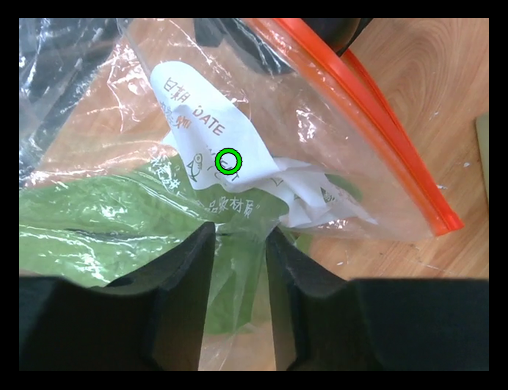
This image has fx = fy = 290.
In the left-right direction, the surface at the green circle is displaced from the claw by 0.2 cm left.
